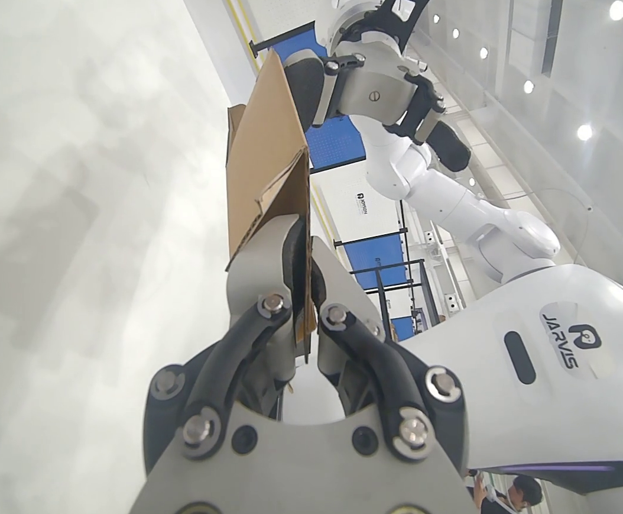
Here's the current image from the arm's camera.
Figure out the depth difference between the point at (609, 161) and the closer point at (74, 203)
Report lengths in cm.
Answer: 292.9 centimetres
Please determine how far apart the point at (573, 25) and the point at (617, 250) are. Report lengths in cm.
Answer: 284.1 centimetres
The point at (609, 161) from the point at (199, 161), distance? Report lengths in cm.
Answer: 478.2 centimetres
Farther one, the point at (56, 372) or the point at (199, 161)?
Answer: the point at (199, 161)
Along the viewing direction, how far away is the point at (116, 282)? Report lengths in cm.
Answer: 26.2 centimetres
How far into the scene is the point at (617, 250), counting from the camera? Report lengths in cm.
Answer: 334.5 centimetres
